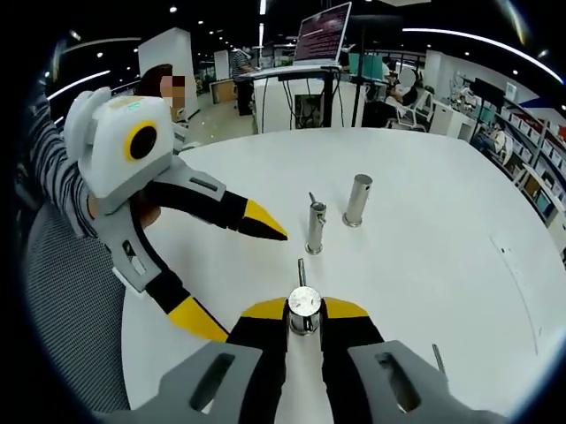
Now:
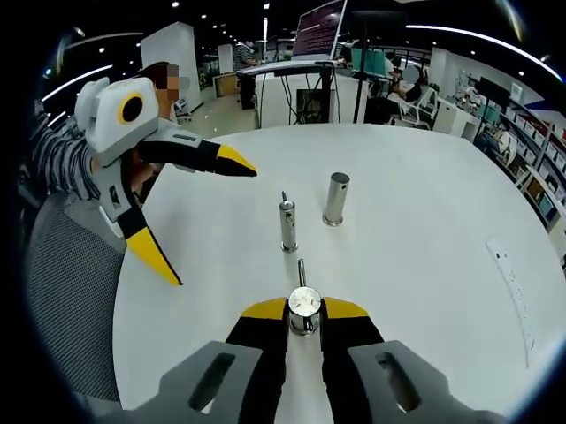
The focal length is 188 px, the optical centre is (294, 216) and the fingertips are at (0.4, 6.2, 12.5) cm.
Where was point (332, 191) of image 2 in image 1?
[355, 192]
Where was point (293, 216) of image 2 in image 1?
[323, 217]
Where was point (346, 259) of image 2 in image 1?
[369, 258]
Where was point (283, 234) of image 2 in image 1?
[309, 235]
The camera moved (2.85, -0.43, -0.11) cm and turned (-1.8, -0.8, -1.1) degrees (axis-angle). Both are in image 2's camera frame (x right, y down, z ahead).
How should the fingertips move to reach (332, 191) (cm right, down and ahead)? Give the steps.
Match in image 1: (355, 192)
Lens distortion: too large to triangulate
Depth by eye ≈ 19.3 cm
Right of the camera = (x − centre x) × depth / focal length = (332 − 294) × 19.3 / 188 = 3.9 cm
Down from the camera = (y − centre y) × depth / focal length = (191 − 216) × 19.3 / 188 = -2.6 cm
From the fingertips = (right, down, depth) − fingertips = (3.9, -2.6, 19.3) − (0.4, 6.2, 12.5) = (3.5, -8.8, 6.8) cm
Would the fingertips close on that exact spot? no
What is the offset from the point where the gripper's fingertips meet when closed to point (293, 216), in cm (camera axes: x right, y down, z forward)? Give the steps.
Match in image 1: (323, 217)
Lens distortion: small
Without the rotation = (323, 217) rotated by (1.8, 0.8, 1.1) degrees = (326, 212)
Disparity in x = 326 − 293 = 33 px
Pixels from centre = 326 − 294 = 32 px
Depth = (focal length × move right − pixels from centre × move ahead) / disparity = (188 × 2.85 − 32 × (-0.11)) / 33 = (535.8 − (-3.52)) / 33 = 539.32 / 33 = 16.3 cm
Right of the camera = (x − centre x) × depth / focal length = (293 − 294) × 16.3 / 188 = -0.1 cm
Down from the camera = (y − centre y) × depth / focal length = (216 − 216) × 16.3 / 188 = 0.0 cm
From the fingertips = (right, down, depth) − fingertips = (-0.1, 0.0, 16.3) − (0.4, 6.2, 12.5) = (-0.5, -6.2, 3.8) cm
Would the fingertips close on that exact spot? no
